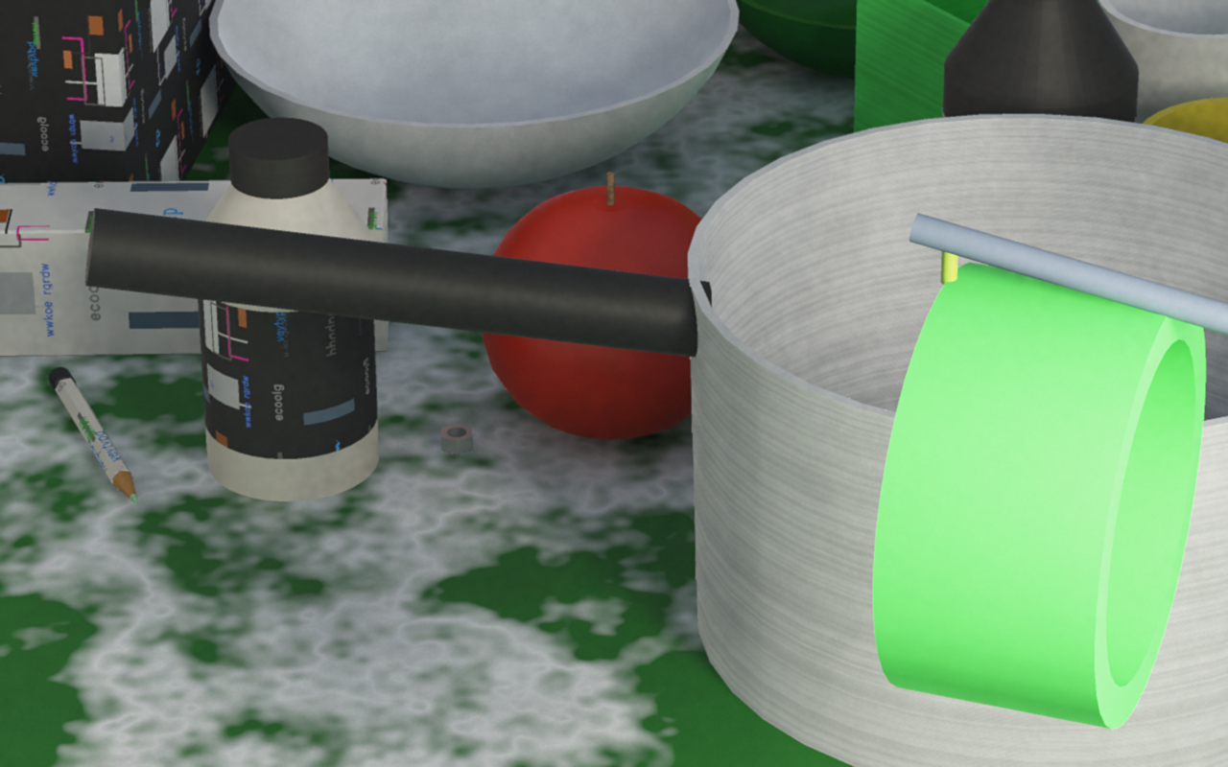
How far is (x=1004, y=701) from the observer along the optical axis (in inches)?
35.66

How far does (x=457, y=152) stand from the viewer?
4.731 feet

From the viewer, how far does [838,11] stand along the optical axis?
162.2 cm

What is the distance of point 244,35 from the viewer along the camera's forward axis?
1.53 metres

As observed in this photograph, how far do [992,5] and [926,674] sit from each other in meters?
0.47

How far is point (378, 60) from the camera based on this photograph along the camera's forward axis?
61.82 inches

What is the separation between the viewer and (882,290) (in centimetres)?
129.3

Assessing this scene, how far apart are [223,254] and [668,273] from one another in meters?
0.19

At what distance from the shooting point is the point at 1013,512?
0.87 meters

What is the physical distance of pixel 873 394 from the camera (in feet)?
4.29

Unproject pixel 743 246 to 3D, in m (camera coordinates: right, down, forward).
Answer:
(0.038, -0.040, 1.243)

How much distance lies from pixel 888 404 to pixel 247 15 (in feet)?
1.13

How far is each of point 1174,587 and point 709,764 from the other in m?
0.25

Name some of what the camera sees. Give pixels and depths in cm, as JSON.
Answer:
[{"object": "nut", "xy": [457, 439], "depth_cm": 132.9}]

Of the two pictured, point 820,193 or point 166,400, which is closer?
point 820,193

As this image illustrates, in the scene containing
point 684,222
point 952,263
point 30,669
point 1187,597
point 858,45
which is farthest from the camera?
point 858,45

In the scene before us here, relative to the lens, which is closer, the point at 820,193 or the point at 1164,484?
the point at 1164,484

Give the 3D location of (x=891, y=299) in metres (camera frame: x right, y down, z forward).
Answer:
(0.085, -0.026, 1.296)
